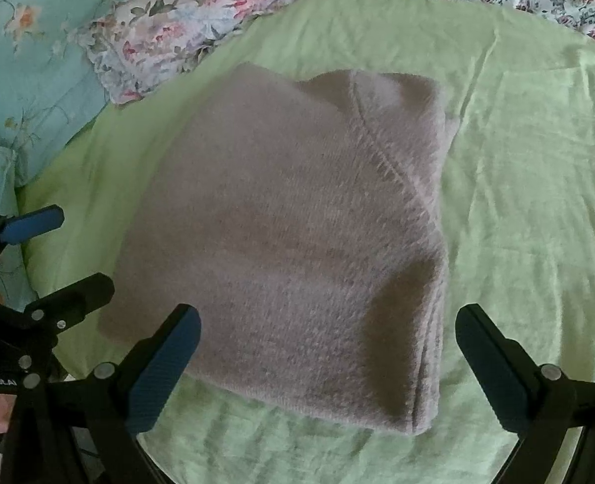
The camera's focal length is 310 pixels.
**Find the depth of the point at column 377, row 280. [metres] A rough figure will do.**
0.15 m

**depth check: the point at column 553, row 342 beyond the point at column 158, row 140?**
no

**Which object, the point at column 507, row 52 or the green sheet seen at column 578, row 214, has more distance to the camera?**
the point at column 507, row 52

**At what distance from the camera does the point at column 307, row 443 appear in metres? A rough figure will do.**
0.15 m

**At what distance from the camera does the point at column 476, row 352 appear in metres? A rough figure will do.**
0.08 m

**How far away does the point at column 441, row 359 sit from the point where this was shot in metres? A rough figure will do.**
0.15 m

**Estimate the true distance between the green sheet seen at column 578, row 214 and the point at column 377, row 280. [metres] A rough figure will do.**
0.20 m

